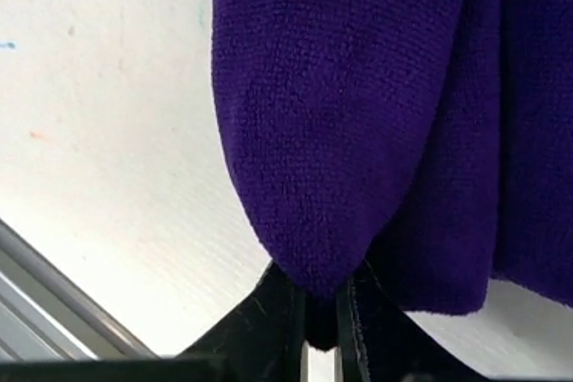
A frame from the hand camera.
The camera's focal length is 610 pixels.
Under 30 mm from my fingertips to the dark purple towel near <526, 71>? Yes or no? no
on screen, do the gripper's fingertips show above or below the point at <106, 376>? above
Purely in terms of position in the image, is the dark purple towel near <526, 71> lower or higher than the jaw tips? higher
